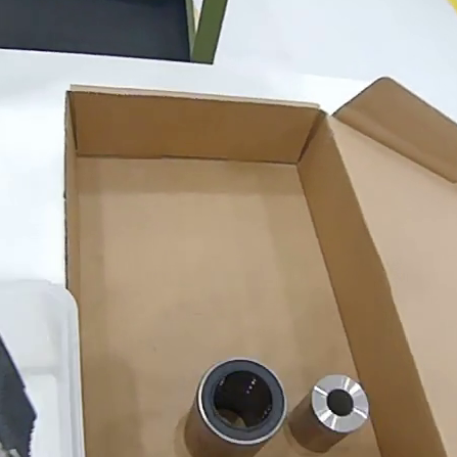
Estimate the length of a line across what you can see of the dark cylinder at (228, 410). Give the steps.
True span ≈ 4.8 cm
Opposite edges: (200, 383), (262, 444)
Span in the image = √((262 − 200)² + (444 − 383)²) = 87 px
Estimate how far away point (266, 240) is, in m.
0.421
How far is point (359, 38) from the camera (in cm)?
181.4
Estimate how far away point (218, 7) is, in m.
0.577
